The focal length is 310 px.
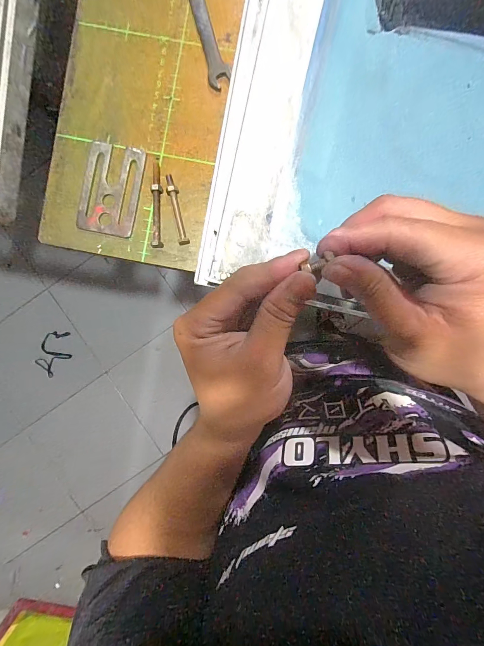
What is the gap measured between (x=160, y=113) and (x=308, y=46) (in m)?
0.139

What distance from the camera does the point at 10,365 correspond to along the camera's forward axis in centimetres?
128.0

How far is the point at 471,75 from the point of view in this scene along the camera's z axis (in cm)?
23.2

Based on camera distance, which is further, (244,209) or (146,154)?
(146,154)

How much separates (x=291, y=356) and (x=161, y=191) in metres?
0.219

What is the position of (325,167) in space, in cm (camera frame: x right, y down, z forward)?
(6.6, -12.2, 24.3)

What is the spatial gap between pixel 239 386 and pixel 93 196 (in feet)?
0.787

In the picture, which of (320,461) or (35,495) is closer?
(320,461)

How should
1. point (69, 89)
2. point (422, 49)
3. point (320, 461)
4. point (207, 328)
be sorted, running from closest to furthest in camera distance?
point (207, 328) < point (320, 461) < point (422, 49) < point (69, 89)

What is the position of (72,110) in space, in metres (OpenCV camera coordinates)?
(-0.155, -0.194, 0.283)

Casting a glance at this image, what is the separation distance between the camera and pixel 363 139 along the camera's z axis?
23.8 cm

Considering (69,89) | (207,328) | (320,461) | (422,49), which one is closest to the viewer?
(207,328)

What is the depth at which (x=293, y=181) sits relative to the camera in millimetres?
246

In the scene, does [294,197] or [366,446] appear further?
[294,197]

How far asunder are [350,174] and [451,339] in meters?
0.166

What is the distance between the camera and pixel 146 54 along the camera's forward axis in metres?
0.280

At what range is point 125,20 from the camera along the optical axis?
279 millimetres

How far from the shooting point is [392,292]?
0.141m

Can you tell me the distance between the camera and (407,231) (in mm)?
130

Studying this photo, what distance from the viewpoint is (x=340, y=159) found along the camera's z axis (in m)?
0.241

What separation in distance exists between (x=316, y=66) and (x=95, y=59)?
7.90 inches

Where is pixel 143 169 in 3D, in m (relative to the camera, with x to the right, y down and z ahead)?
(-0.090, -0.140, 0.281)

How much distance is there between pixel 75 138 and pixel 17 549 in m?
1.872
